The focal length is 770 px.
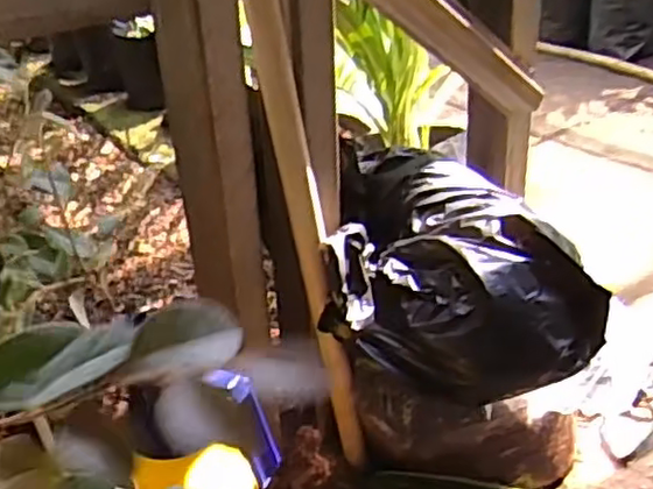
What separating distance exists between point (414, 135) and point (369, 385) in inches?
19.81

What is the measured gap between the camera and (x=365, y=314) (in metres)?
0.668

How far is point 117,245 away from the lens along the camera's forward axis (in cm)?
138.1

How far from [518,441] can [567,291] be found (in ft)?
0.621

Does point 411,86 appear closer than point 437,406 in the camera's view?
No

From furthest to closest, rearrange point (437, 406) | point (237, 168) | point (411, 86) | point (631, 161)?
point (631, 161)
point (411, 86)
point (437, 406)
point (237, 168)

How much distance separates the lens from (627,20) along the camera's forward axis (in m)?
1.879

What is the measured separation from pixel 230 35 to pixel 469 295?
0.287 m

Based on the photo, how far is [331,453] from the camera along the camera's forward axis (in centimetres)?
82.9

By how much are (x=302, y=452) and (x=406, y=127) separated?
53.2cm

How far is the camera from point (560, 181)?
1493 mm

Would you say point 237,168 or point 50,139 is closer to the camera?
point 237,168

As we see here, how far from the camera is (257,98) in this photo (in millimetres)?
610

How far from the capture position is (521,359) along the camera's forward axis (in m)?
0.652

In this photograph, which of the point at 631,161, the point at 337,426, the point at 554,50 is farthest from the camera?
the point at 554,50

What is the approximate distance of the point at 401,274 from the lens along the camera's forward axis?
27.83 inches

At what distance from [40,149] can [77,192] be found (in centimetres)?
25.7

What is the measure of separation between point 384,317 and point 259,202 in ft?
0.517

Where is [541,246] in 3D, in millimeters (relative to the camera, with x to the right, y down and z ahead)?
(187, 2, 663)

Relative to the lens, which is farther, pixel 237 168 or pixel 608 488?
pixel 608 488

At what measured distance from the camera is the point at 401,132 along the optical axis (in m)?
1.114

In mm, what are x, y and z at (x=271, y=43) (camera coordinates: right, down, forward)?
(-40, -146, 585)

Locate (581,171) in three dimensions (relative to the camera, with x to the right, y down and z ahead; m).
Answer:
(0.487, -0.138, 1.465)
